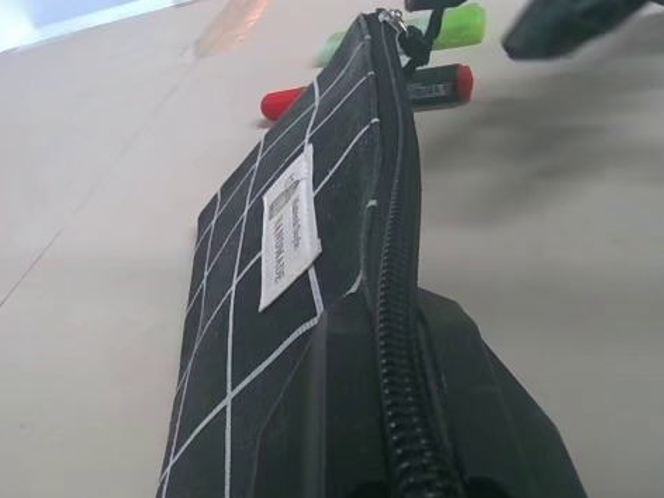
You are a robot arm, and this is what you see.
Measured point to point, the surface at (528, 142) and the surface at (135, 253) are 0.19 m apart.
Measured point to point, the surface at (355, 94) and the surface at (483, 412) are 0.12 m apart.
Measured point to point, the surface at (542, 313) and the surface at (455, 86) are 0.14 m apart.
